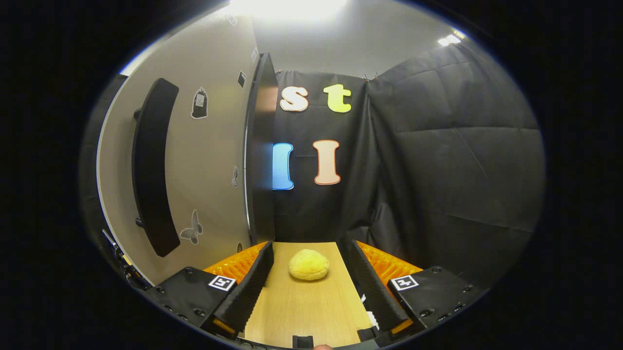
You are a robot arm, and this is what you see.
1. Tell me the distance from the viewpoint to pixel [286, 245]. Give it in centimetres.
68.1 centimetres
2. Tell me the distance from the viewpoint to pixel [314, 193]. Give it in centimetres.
78.3 centimetres
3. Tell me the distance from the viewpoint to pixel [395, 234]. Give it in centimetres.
57.8 centimetres
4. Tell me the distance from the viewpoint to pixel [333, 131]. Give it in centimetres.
78.1 centimetres
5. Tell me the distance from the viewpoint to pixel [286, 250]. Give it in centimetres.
63.4 centimetres
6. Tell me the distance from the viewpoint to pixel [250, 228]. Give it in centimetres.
32.2 centimetres
